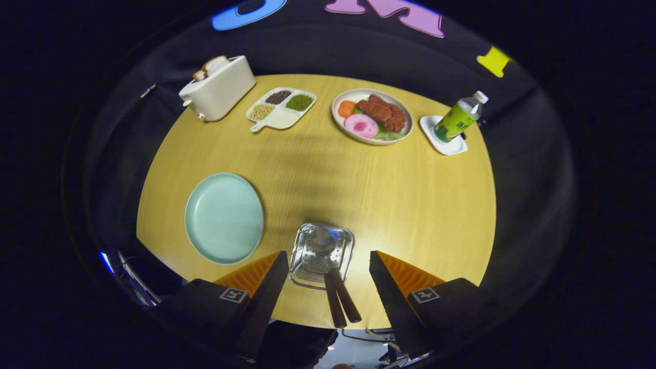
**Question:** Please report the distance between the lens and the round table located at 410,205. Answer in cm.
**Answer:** 30.4cm

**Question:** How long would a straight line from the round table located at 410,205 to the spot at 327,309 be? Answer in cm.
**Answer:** 28.3cm

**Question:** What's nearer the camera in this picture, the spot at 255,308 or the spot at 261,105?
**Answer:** the spot at 255,308

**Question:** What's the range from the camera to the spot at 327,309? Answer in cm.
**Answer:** 24.2cm

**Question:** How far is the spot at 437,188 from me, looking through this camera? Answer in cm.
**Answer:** 31.5cm

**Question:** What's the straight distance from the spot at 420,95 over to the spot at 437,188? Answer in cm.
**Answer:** 42.7cm

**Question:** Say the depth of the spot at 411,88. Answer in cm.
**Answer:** 43.4cm

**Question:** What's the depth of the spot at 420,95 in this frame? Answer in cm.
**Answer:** 45.1cm

